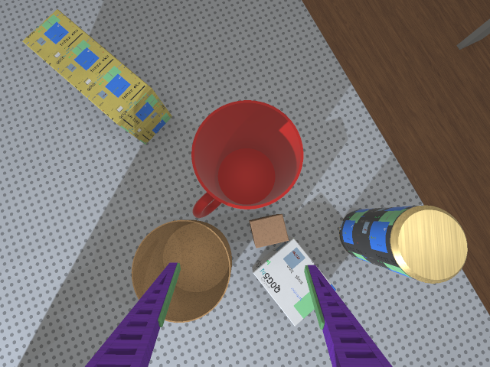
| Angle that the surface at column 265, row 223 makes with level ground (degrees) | 0° |
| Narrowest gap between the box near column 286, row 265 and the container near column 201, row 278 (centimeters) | 3 centimeters |
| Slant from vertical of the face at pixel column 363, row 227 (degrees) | 0° |
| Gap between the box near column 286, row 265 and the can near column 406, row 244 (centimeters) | 5 centimeters |
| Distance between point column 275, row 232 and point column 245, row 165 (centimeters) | 11 centimeters |
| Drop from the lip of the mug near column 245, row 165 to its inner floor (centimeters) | 12 centimeters |
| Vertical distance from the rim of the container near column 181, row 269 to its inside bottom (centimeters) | 8 centimeters |
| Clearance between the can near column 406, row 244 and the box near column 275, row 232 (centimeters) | 8 centimeters |
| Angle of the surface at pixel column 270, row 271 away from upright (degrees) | 90° |
